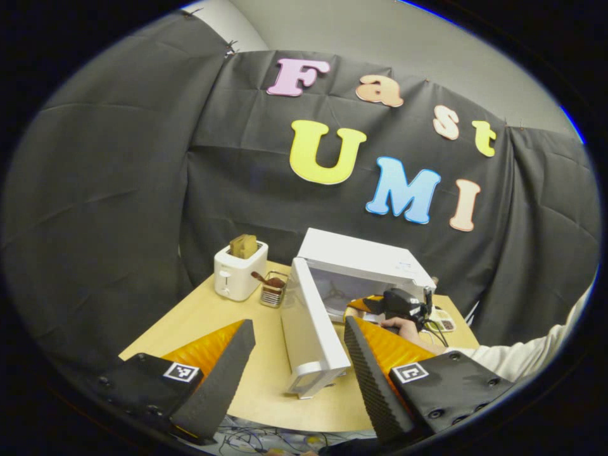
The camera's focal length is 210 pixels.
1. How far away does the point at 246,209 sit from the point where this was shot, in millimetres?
Roughly 944 mm.
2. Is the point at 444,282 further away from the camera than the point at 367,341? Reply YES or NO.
YES
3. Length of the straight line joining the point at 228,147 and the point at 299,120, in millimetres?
368 mm
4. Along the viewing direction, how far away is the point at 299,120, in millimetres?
Its depth is about 849 mm.
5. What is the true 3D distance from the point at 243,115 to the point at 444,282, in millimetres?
~1539 mm
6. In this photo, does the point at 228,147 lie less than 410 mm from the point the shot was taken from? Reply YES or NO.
NO
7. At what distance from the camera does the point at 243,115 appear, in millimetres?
The depth is 824 mm.
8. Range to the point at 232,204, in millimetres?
About 933 mm.
